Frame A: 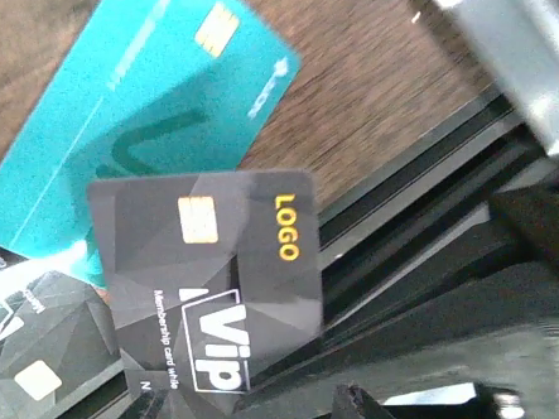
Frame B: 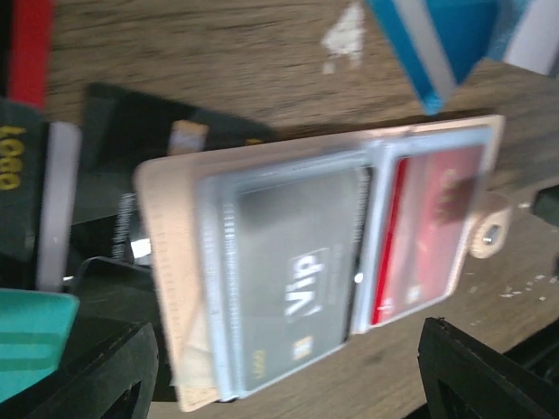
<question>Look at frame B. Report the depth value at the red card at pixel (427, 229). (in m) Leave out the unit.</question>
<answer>0.161</answer>
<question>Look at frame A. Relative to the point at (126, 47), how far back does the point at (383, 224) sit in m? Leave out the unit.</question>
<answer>0.068</answer>
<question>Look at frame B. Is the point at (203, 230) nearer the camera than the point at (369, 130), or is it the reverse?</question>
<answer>point at (203, 230)</answer>
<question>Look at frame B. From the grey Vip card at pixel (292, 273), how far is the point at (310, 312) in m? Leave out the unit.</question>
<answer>0.024</answer>
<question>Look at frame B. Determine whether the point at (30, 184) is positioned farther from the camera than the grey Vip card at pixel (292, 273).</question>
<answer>no</answer>
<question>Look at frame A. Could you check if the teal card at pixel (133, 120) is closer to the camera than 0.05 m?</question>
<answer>no</answer>
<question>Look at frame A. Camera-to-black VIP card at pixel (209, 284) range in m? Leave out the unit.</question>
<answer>0.115</answer>
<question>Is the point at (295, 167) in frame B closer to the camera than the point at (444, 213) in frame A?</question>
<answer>yes</answer>
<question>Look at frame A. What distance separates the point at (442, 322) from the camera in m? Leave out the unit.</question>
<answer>0.098</answer>
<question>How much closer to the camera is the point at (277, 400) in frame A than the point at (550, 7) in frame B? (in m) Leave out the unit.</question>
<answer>0.035</answer>
